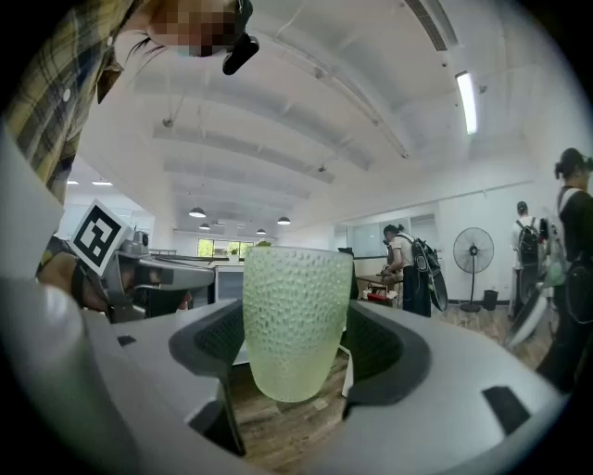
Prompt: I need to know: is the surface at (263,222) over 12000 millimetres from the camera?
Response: no

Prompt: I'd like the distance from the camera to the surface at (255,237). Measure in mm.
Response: The camera is 7035 millimetres from the surface at (255,237).

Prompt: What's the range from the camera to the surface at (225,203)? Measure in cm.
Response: I'd estimate 526.3 centimetres.

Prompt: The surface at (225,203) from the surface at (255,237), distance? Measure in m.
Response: About 2.405 metres apart.

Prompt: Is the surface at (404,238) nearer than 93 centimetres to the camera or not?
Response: no

